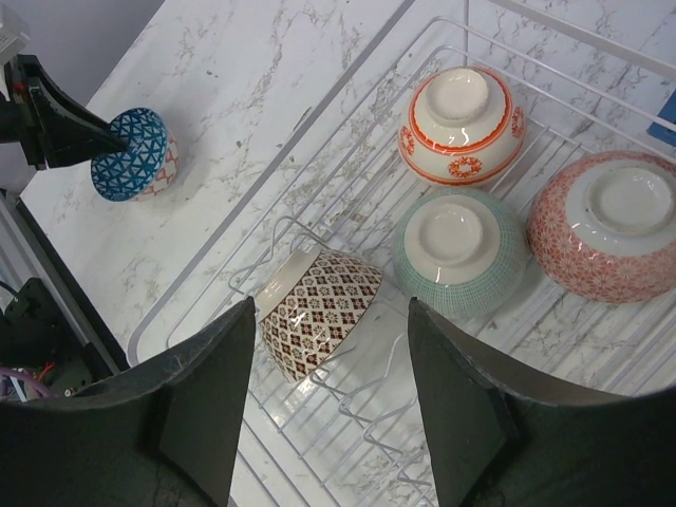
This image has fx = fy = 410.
Query: Looking at this photo, what's the depth of the brown-patterned ceramic bowl near x=313, y=301? Tell me briefly.
Result: The brown-patterned ceramic bowl near x=313, y=301 sits about 28.3 centimetres away.
Query: From this photo, how wide is the brown-patterned ceramic bowl near x=313, y=301? Tell me briefly.
Result: The brown-patterned ceramic bowl near x=313, y=301: about 9.2 centimetres.
Query: Of the green bowl near x=458, y=242 and the blue bowl near x=120, y=174, which lies nearer to the camera? Tell me briefly.
Result: The green bowl is nearer.
Query: Measure the straight-line distance from the brown-patterned ceramic bowl near x=313, y=301 to the blue bowl near x=120, y=174. Tell me briefly.
Result: Looks like 35.3 centimetres.
